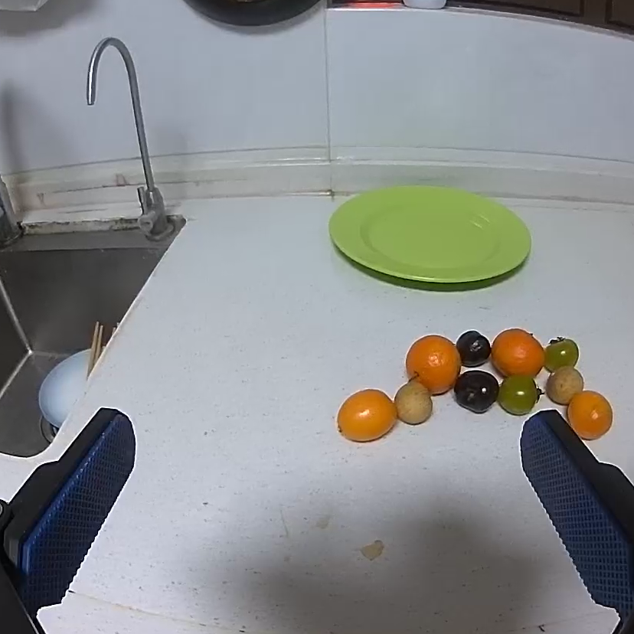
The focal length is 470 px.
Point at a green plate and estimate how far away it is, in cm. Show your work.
Position in the image: (411, 231)
Edge pixels: (330, 229), (530, 239)
Size in the image = sqrt((530 - 330)**2 + (239 - 229)**2) = 200 px
True size ~ 21.5 cm
Depth = focal length * true size / size in the image = 470 * 21.5 / 200 = 50.5 cm
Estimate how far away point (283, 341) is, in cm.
37.5
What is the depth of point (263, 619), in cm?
19.0
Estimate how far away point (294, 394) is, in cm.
32.7
